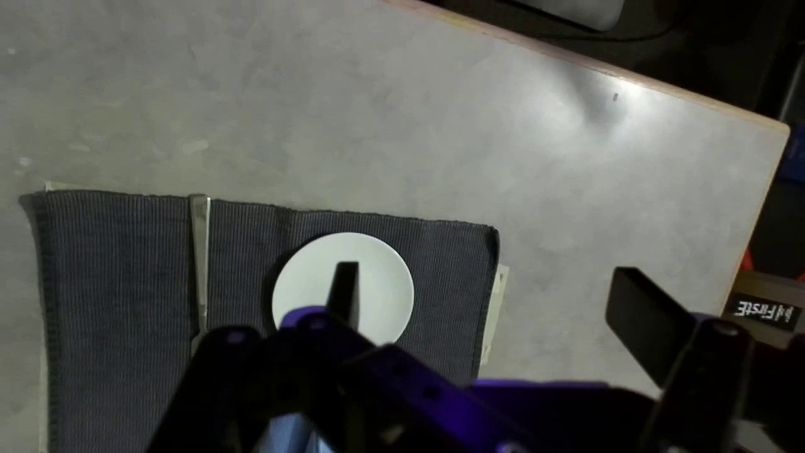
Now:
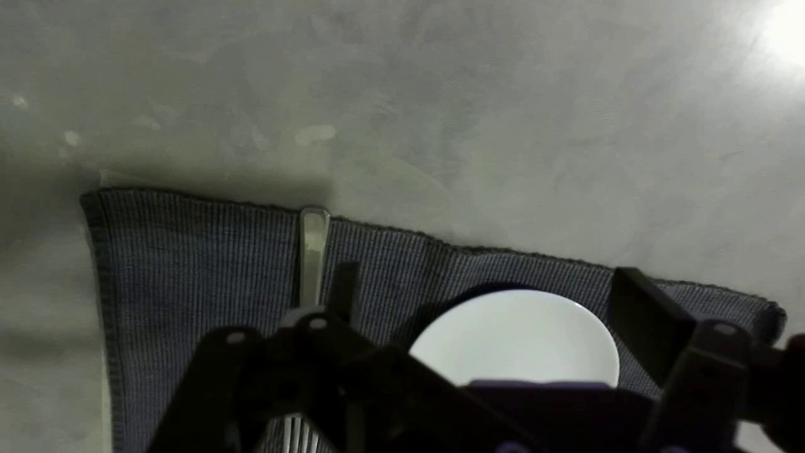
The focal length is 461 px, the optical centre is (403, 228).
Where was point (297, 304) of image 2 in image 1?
[193, 265]
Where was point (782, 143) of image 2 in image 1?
[466, 132]
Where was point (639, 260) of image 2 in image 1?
[410, 209]
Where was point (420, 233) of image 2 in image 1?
[271, 204]
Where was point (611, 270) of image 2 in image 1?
[395, 217]
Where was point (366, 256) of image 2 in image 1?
[237, 224]
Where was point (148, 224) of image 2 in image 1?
[81, 216]
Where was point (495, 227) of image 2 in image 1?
[318, 196]
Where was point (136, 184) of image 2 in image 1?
[71, 189]
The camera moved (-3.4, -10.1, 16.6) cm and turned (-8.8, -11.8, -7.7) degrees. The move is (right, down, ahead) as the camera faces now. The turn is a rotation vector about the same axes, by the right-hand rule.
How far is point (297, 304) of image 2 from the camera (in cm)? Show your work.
In image 1: (193, 265)
Lens distortion: small
Corrected for the turn = (193, 265) rotated by (8.8, 11.8, 7.7) degrees = (300, 173)
Shift in y = 173 − 304 = -131 px
Pixels from centre = 173 − 228 = -55 px
Depth = (focal length × move down − pixels from centre × move ahead) ÷ shift = (461 × (-10.1) − (-55) × 16.6) ÷ (-131) = (-4656.1 − (-913)) ÷ (-131) = -3743.1 ÷ (-131) = 28.6 cm
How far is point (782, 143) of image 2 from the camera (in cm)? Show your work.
In image 1: (466, 132)
Lens distortion: small
Corrected for the turn = (466, 132) rotated by (8.8, 11.8, 7.7) degrees = (591, 65)
Shift in x = 591 − 782 = -191 px
Pixels from centre = 591 − 403 = 188 px
Depth = (focal length × move right − pixels from centre × move ahead) ÷ shift = (461 × (-3.4) − 188 × 16.6) ÷ (-191) = (-1567.4 − 3120.8) ÷ (-191) = -4688.2 ÷ (-191) = 24.5 cm
